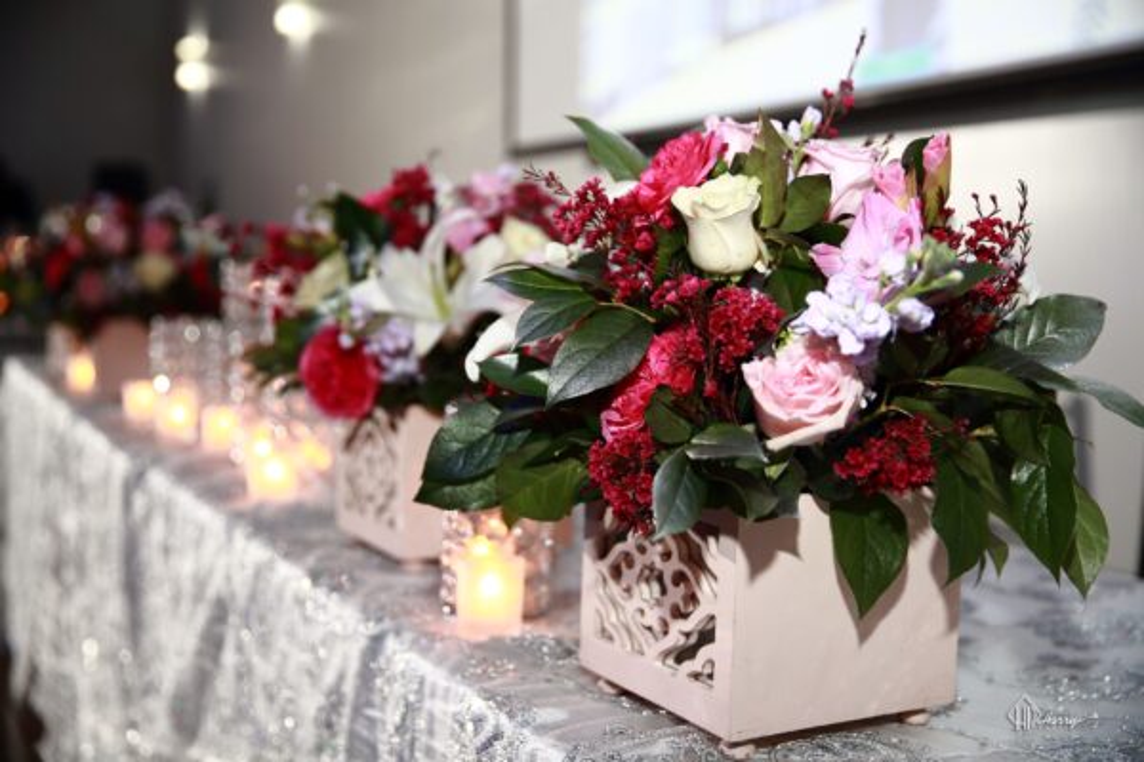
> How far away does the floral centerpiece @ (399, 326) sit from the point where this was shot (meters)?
1.726 m
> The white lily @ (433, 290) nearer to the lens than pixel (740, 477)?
No
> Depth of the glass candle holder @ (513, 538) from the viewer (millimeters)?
1610 mm
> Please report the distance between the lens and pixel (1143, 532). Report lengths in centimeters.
197.0 cm
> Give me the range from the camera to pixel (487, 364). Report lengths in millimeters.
1401 mm
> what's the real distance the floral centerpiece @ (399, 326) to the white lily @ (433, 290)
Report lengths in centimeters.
4.8 cm
